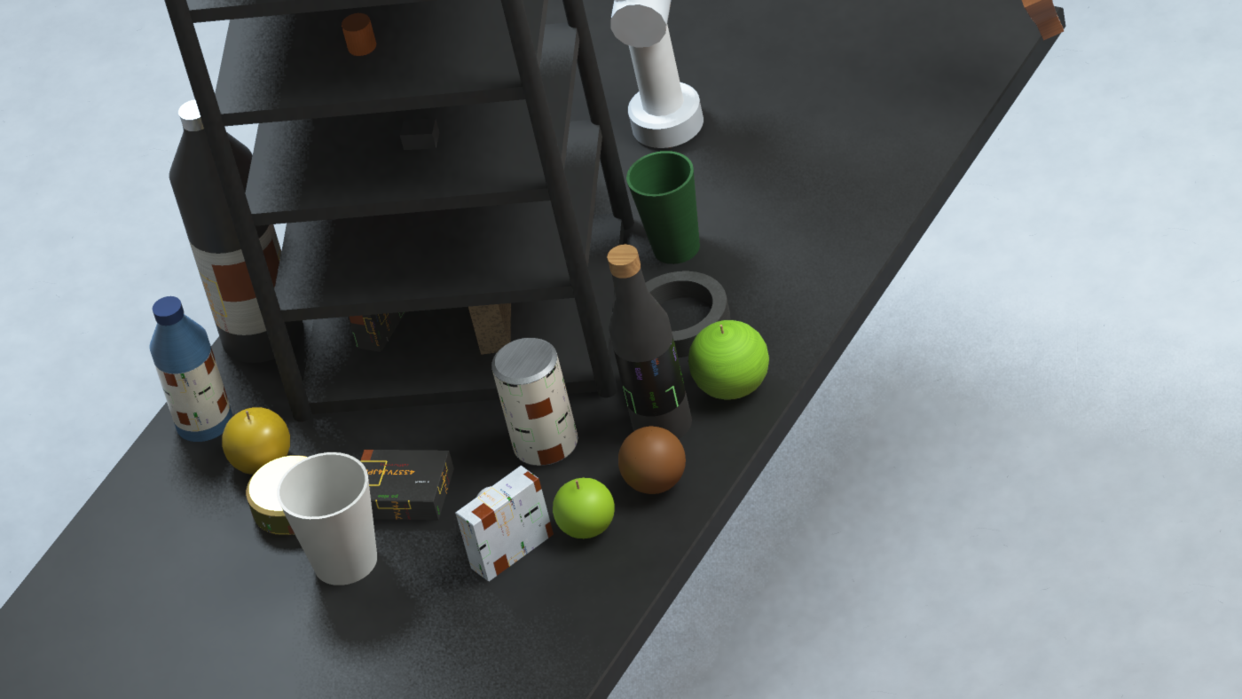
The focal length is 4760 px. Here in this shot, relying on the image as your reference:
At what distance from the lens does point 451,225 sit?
4.836 m

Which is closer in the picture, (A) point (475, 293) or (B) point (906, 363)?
(A) point (475, 293)

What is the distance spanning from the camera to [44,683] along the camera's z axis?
183.82 inches

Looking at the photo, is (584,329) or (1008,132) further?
(1008,132)

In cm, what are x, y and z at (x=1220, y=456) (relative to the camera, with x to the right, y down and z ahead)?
(70.4, 12.6, 559.3)

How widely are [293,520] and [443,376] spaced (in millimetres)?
306

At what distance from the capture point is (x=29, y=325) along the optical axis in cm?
614.1

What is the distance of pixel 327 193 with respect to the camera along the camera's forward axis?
4.702 meters

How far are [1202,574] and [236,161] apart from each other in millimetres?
1319

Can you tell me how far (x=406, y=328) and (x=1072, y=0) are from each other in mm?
1610

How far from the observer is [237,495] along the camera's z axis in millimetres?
4817

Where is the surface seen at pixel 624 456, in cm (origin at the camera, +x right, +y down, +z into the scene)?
(0.4, 10.5, 468.0)

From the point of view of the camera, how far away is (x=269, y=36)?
15.378 ft

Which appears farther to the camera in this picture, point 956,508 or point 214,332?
point 214,332

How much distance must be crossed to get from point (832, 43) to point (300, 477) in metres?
0.865

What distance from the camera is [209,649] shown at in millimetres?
4663

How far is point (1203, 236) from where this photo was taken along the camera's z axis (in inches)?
231.27
